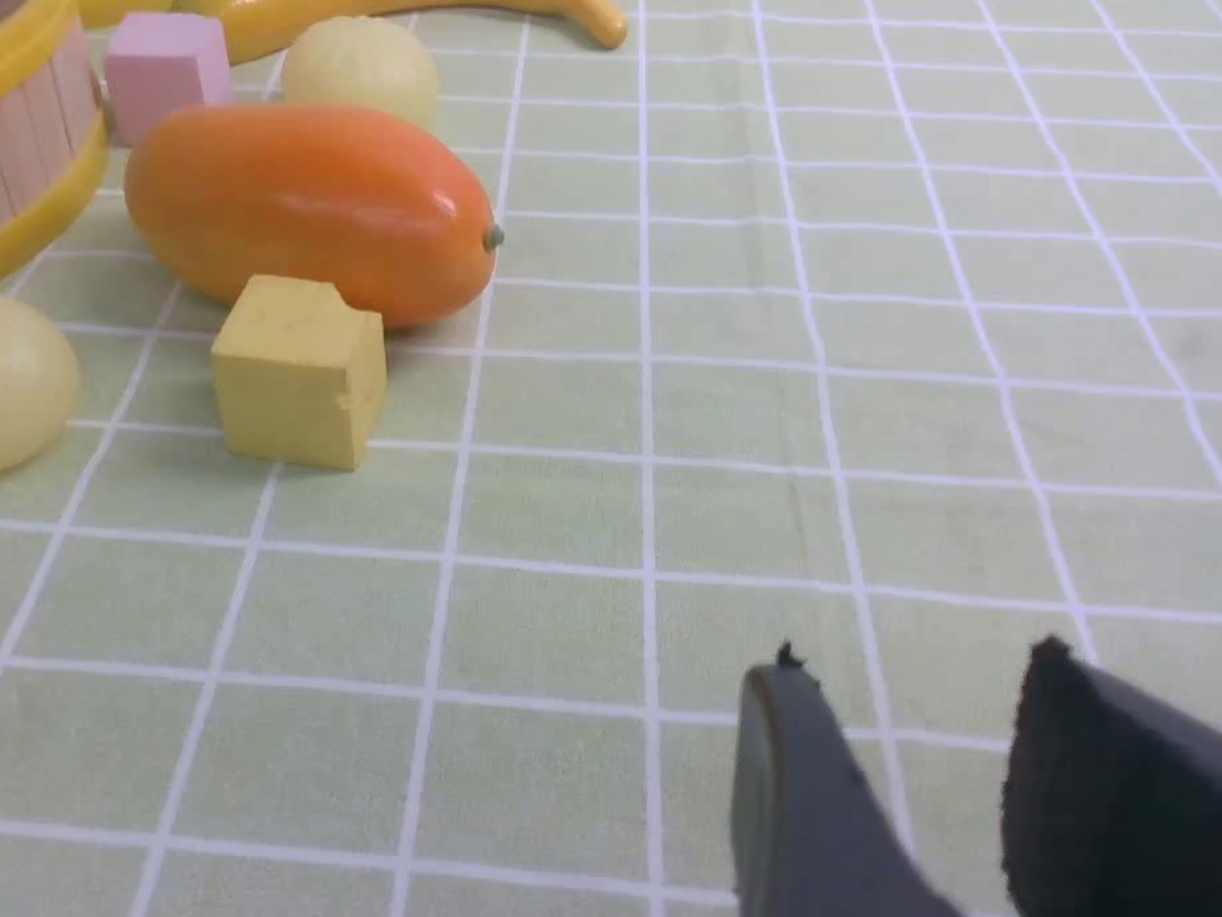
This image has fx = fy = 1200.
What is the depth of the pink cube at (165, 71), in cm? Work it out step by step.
Real span ≈ 4.2 cm
Edge pixels: (106, 84), (226, 58)
Apparent span = √((226 - 106)² + (84 - 58)²) = 123 px
Distance = focal length × real span / apparent span = 1200 × 4.2 / 123 = 41.0 cm
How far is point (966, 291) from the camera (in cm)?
36.1
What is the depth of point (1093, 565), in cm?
28.2
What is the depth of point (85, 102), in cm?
40.6
